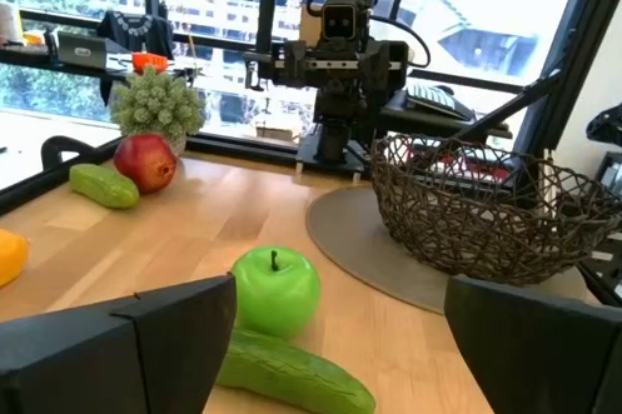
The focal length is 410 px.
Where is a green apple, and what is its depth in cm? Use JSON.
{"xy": [275, 277], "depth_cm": 32.2}
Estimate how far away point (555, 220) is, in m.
0.399
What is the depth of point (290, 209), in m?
0.594
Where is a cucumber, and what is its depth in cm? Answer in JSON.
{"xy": [270, 368], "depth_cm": 27.8}
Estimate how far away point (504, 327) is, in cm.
8.8
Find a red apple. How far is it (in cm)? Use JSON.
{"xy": [145, 161], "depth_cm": 53.5}
